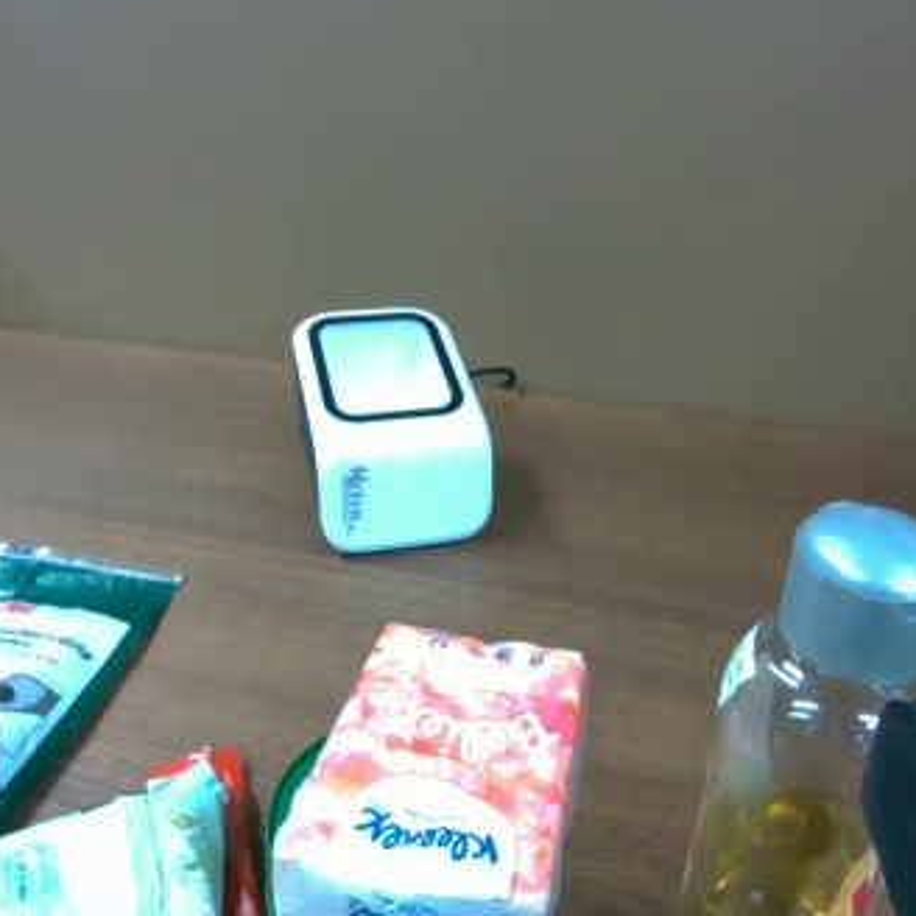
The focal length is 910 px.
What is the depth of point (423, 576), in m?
0.438
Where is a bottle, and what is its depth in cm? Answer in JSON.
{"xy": [839, 654], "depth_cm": 17.6}
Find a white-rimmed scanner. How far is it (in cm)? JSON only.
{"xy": [392, 411], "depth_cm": 45.6}
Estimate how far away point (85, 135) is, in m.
0.645
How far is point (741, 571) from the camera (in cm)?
44.9
